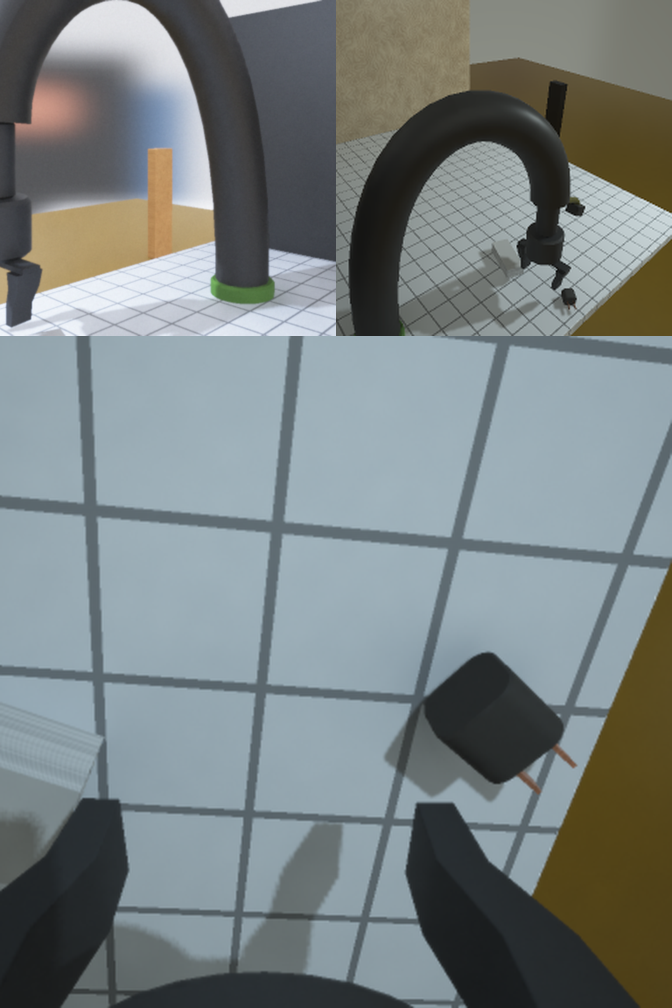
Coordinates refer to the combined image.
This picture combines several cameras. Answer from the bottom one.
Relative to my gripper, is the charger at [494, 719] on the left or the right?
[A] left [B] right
B

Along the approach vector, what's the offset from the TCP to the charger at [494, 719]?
1.7 cm

